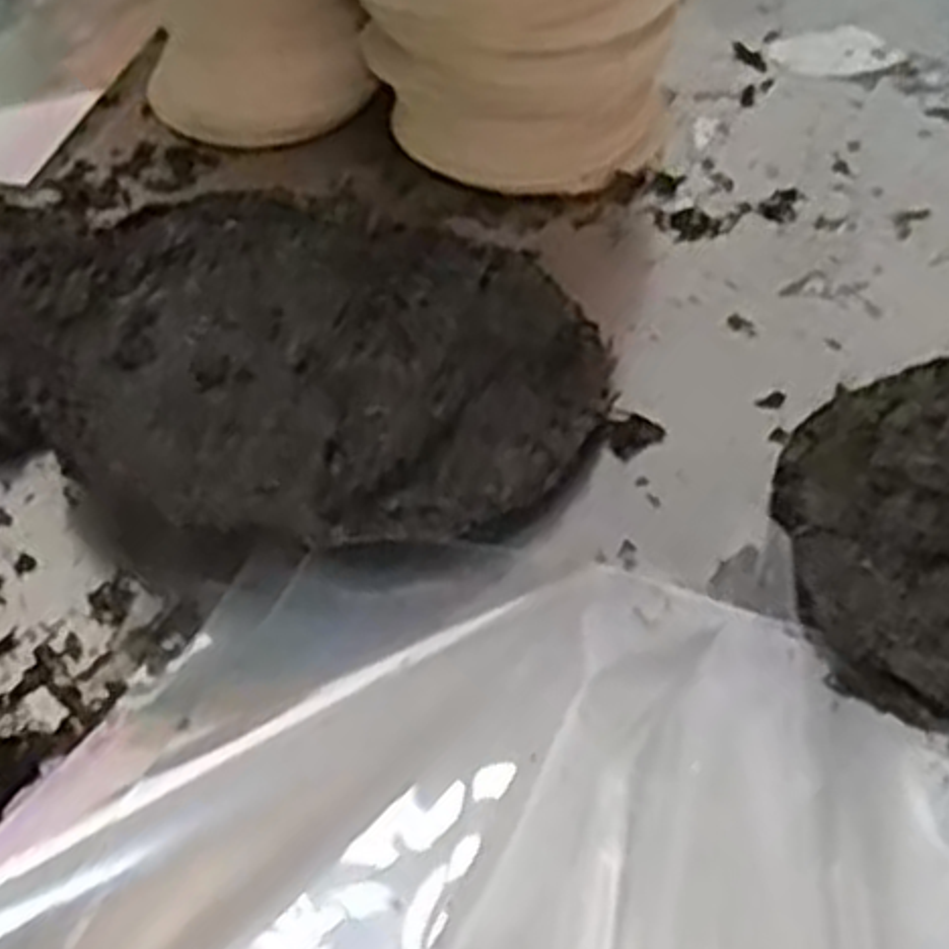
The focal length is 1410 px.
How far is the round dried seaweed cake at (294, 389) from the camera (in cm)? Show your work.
Opposite edges: (55, 346), (605, 426)
Real size ≈ 26.2 cm
Apparent size = √((605 − 55)² + (426 − 346)²) = 556 px
Depth = focal length × real size ÷ apparent size = 1410 × 26.2 ÷ 556 = 66.4 cm
